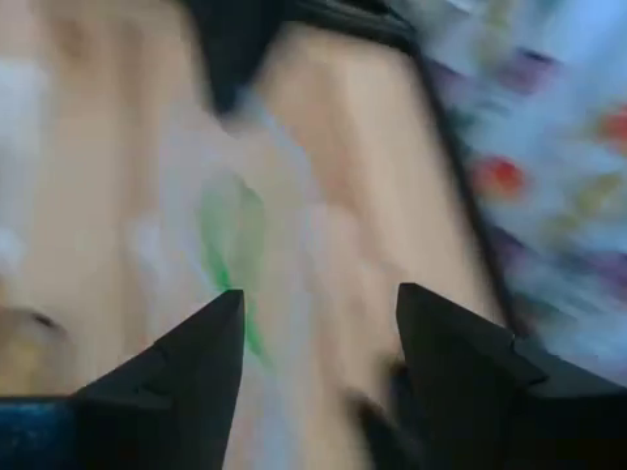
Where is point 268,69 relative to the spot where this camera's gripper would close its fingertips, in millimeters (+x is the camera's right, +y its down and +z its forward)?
(-18, -78, 42)

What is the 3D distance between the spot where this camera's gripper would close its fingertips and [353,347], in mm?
243

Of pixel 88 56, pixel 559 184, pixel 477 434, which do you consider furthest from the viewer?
pixel 559 184

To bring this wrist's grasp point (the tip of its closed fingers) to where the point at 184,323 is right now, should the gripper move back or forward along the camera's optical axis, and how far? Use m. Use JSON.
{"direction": "back", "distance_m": 0.029}

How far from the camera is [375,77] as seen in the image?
19.68 inches

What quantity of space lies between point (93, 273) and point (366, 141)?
294 millimetres

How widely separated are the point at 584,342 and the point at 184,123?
1.125m

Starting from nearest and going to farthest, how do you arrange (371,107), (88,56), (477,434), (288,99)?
(477,434) < (88,56) < (288,99) < (371,107)

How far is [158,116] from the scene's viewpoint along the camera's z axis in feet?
1.122

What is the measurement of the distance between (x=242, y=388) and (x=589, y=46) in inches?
49.15

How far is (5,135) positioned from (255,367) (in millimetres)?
238

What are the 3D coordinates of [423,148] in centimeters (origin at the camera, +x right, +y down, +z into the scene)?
(12.3, -9.7, 48.6)

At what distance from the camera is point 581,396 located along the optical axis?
5.7 centimetres

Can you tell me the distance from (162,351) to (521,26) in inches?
58.08

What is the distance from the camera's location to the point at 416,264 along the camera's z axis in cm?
40.9

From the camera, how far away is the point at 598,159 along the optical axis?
1084 mm

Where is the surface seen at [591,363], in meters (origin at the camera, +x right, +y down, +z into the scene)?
(0.668, 0.311, 1.069)

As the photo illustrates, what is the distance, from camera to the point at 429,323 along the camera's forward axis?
88 millimetres

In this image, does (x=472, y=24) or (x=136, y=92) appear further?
(x=472, y=24)

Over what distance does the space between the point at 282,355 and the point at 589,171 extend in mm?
1088

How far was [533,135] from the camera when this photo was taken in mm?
1225

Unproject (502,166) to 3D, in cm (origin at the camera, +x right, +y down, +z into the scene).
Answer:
(55.9, -20.4, 130.5)

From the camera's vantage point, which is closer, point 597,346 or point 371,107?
point 371,107

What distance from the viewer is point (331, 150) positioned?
418 millimetres

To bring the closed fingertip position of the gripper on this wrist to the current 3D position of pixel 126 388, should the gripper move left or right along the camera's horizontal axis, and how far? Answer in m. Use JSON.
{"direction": "left", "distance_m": 0.028}

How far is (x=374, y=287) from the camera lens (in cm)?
37.4
